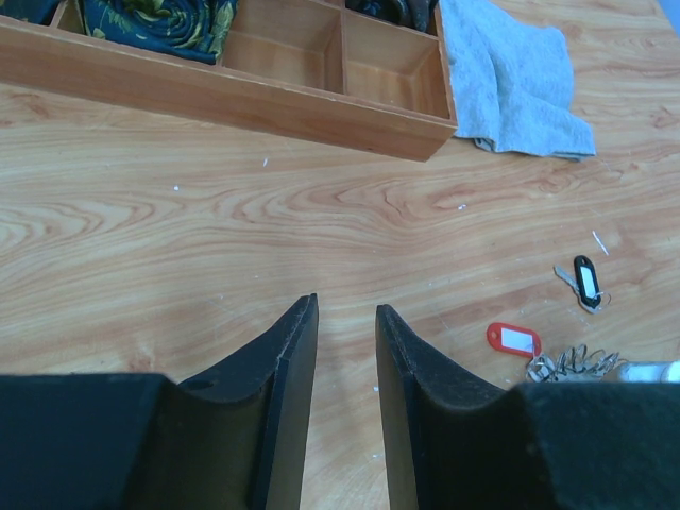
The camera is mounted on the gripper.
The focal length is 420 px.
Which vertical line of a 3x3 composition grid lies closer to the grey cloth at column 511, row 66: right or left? right
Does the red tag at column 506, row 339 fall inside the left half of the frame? no
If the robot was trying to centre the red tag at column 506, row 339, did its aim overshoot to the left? yes
